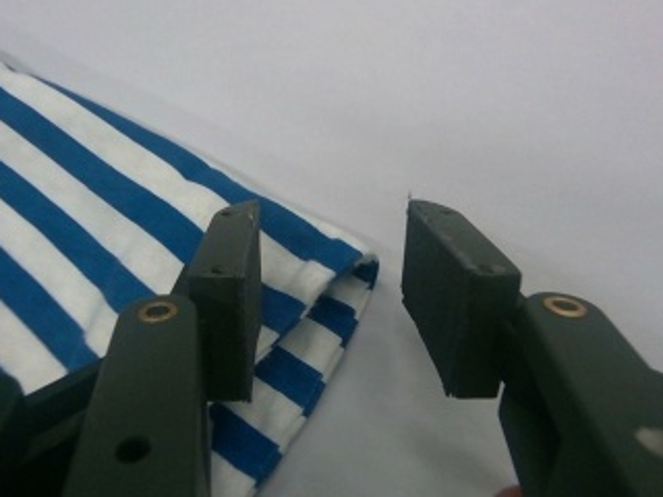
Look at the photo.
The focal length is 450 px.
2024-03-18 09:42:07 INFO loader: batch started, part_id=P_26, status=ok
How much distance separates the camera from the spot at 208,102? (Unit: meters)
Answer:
approximately 0.148 meters
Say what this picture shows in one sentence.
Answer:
A robot gripper's two open jaws are near the folded edge of a striped piece of fabric.
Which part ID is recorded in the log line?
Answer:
The part ID in the log line is P_26.
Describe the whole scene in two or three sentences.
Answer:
A piece of blue and white striped fabric lies on a plain, pale surface, coming in from the left. Two dark gripper jaws reach in from the bottom, one in front of the fabric and the other to the right of its edge.
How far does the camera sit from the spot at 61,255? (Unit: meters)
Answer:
approximately 0.111 meters
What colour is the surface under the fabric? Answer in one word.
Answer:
White
